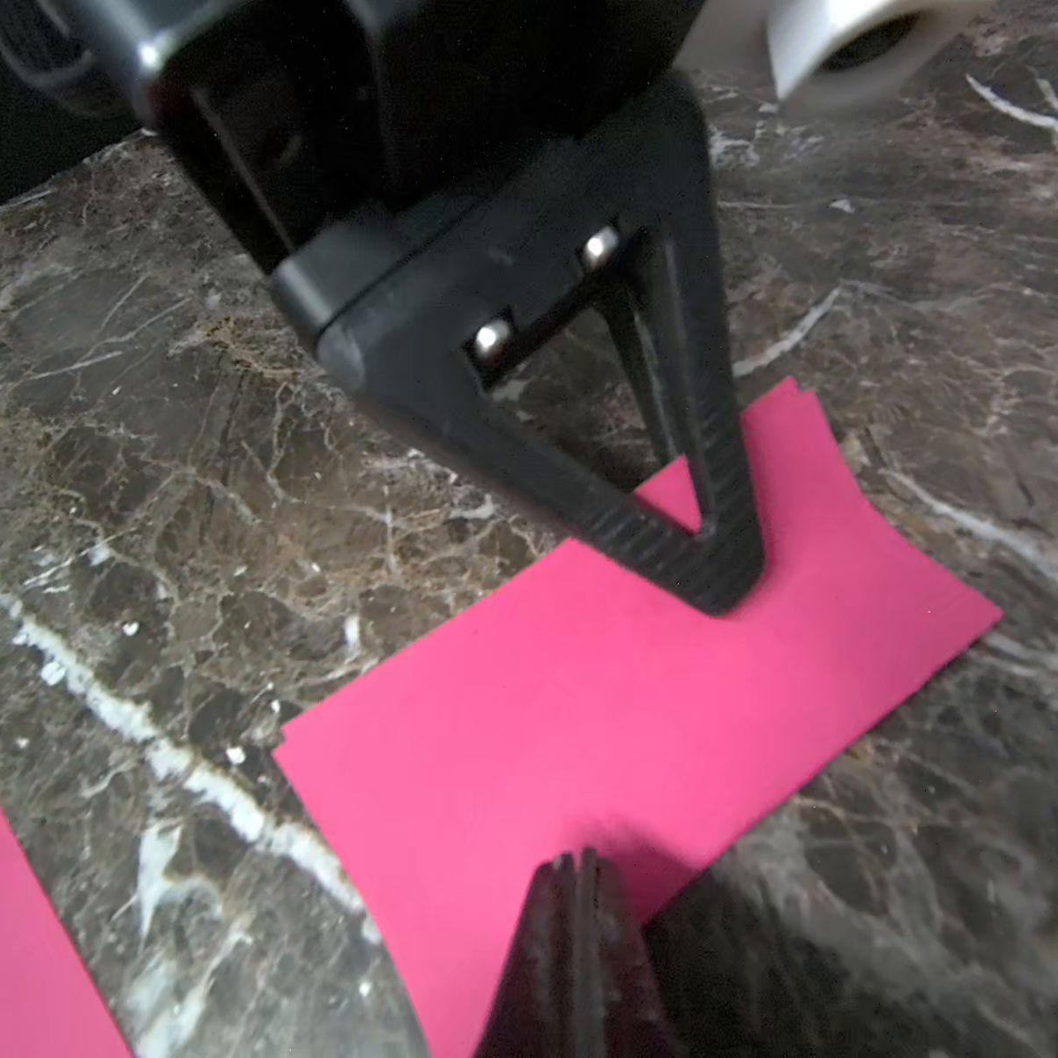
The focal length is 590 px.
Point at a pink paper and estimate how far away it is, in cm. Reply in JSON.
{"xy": [597, 718], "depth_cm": 11.2}
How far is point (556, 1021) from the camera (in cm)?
6.3
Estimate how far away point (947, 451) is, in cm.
13.4
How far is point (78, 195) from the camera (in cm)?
35.7
